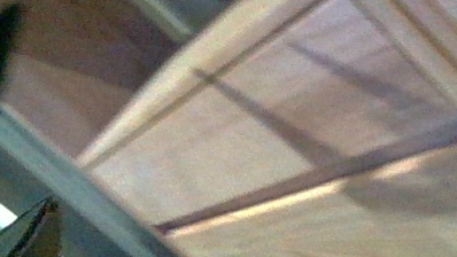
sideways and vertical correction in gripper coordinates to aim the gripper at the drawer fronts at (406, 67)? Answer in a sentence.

Shift 4.7 inches to the right and 4.2 inches down.

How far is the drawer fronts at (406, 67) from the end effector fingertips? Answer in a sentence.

It measures 12.5 inches.

